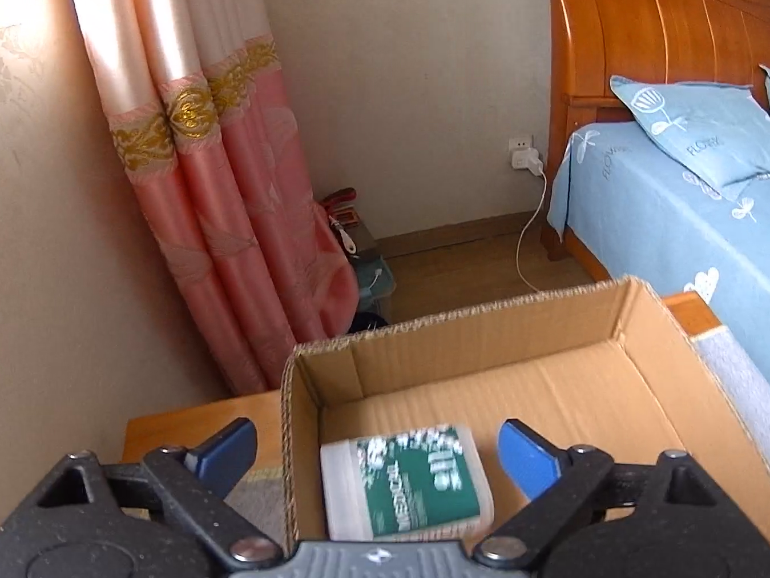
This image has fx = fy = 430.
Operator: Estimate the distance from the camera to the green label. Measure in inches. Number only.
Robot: 8.0
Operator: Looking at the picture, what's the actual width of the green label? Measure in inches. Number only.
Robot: 2.1
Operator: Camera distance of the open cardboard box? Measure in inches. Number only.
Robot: 10.5
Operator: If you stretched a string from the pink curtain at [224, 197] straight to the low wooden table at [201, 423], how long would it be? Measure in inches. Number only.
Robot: 9.5
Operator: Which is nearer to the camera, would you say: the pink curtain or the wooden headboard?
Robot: pink curtain
